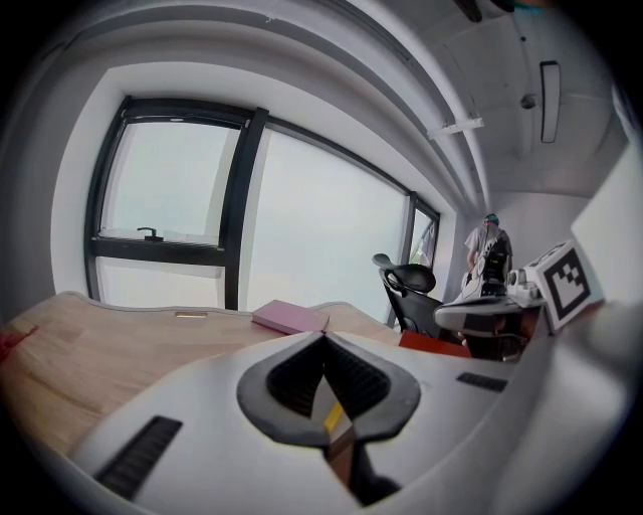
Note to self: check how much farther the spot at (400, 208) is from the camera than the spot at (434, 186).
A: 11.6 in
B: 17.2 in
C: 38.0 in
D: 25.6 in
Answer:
A: 11.6 in
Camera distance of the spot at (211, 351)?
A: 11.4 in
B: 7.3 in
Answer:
A: 11.4 in
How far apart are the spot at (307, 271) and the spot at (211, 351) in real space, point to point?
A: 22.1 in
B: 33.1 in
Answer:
B: 33.1 in
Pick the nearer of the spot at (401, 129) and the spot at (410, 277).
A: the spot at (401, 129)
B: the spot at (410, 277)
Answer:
B: the spot at (410, 277)
